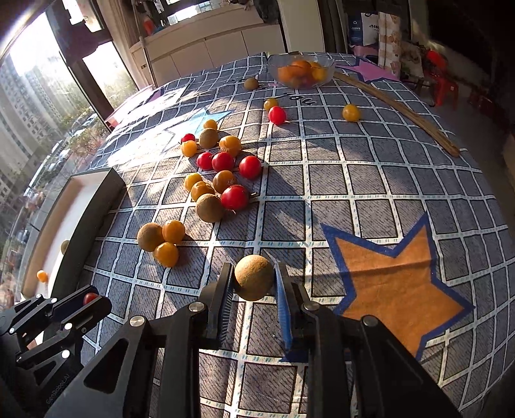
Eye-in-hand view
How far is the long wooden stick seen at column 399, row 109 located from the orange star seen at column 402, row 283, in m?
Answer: Roughly 0.265 meters
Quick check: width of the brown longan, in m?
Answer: Roughly 0.022 meters
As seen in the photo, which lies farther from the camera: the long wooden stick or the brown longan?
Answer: The long wooden stick
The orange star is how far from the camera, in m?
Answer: Roughly 0.108 meters
